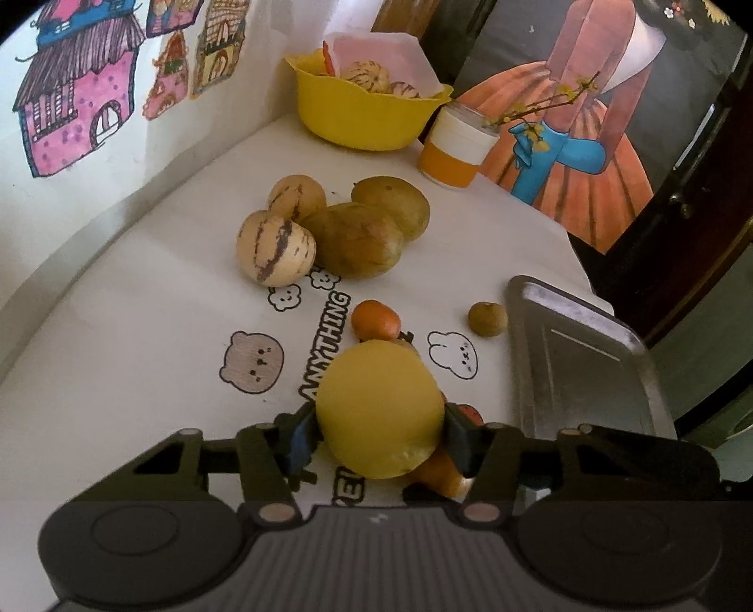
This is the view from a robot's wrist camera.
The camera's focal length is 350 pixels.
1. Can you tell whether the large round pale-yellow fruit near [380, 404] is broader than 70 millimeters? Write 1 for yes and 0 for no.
0
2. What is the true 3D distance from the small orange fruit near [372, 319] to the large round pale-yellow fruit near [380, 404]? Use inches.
3 inches
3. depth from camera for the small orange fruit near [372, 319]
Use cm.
20 centimeters
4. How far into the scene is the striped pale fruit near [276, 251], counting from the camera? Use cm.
18 centimeters
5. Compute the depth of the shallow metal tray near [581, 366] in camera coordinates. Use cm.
28 centimeters
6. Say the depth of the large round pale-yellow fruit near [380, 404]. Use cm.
13 centimeters
